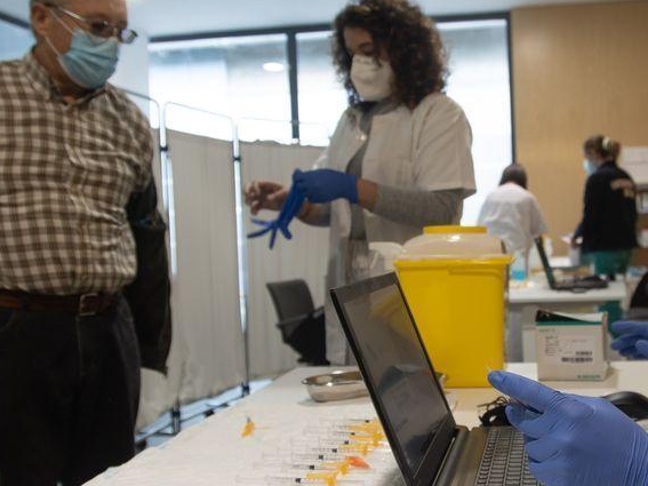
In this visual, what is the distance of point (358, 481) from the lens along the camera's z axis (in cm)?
107

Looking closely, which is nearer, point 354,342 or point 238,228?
point 354,342

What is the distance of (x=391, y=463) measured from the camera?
112cm

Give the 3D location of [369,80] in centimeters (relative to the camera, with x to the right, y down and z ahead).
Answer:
(13, -45, 219)

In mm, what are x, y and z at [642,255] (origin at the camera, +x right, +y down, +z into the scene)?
(2788, 102, 6510)

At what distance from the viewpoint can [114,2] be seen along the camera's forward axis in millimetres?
2115

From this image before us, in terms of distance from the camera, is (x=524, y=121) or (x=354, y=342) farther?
(x=524, y=121)

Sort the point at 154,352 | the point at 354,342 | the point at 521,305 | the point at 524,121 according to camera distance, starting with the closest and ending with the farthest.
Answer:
the point at 354,342 → the point at 154,352 → the point at 521,305 → the point at 524,121

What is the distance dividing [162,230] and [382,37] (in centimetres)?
82

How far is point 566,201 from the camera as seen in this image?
6.51 m

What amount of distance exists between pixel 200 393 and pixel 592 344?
326 cm

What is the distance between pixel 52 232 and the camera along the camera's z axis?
1.90m

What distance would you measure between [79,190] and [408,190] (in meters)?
0.80

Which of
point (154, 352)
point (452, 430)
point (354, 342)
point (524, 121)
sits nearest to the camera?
point (354, 342)

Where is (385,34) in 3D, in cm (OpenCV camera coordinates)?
(17, -57, 217)

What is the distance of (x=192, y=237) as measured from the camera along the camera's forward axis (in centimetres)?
454

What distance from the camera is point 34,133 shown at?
6.40 feet

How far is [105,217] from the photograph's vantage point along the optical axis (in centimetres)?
202

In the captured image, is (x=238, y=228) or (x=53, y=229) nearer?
(x=53, y=229)

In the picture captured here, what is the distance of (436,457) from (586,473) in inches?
11.9

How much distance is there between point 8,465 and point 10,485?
0.15ft

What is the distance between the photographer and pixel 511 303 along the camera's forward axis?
3478mm

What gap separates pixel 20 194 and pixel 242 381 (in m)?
3.09
